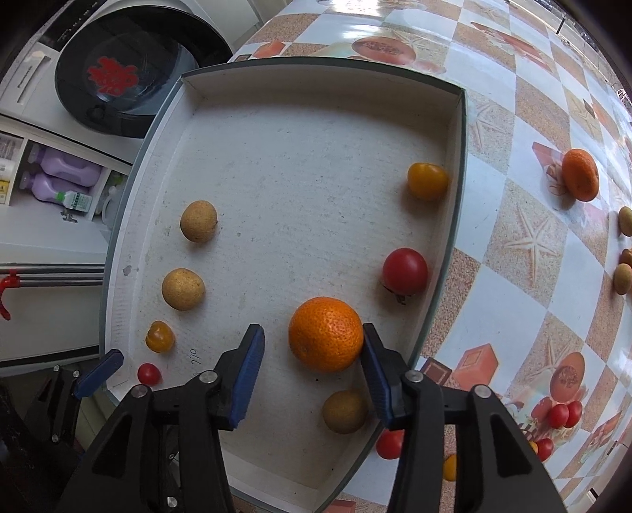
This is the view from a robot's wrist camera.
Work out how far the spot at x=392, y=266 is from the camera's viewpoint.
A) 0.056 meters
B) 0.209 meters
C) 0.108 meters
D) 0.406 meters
C)
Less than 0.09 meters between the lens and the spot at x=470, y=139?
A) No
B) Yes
A)
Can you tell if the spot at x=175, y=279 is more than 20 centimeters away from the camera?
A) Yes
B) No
B)
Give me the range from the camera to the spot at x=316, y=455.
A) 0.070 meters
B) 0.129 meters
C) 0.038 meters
B)
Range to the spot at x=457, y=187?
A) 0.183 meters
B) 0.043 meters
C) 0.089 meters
C)
